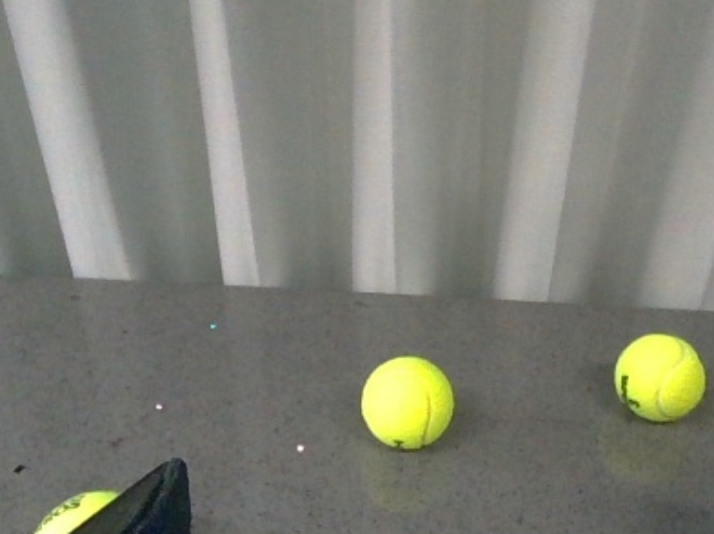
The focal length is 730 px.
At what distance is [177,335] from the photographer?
0.68 m

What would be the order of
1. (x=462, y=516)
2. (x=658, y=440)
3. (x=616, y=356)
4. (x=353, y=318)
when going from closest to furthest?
(x=462, y=516) → (x=658, y=440) → (x=616, y=356) → (x=353, y=318)

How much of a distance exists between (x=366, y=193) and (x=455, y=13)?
18.0 cm

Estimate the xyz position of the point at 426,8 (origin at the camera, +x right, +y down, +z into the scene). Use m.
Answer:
(0.060, -0.218, 0.634)

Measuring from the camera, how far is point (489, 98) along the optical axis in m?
0.67

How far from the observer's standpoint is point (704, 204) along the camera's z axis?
668 millimetres

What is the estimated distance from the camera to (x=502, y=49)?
2.128 feet

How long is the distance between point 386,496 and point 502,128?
1.186ft

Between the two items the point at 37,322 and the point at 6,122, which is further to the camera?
the point at 6,122

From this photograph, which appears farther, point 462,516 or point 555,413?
point 555,413

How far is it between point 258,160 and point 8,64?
247mm

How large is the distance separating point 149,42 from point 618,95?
1.396 ft

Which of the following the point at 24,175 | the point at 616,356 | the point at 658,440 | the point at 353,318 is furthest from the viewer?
the point at 24,175

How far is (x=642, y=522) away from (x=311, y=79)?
0.47 m

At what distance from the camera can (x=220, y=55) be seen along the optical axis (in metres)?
0.66

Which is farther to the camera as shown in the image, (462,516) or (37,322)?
(37,322)

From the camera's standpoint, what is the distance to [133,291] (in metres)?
0.75

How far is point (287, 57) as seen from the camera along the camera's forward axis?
2.223 feet

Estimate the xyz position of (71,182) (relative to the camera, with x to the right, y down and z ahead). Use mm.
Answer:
(-277, -81, 741)

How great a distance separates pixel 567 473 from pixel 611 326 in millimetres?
239

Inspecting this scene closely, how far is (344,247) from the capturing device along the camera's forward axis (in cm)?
75.7

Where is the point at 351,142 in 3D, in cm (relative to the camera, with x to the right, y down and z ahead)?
(-0.4, -11.5, 69.6)

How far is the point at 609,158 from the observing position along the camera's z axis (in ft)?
2.21
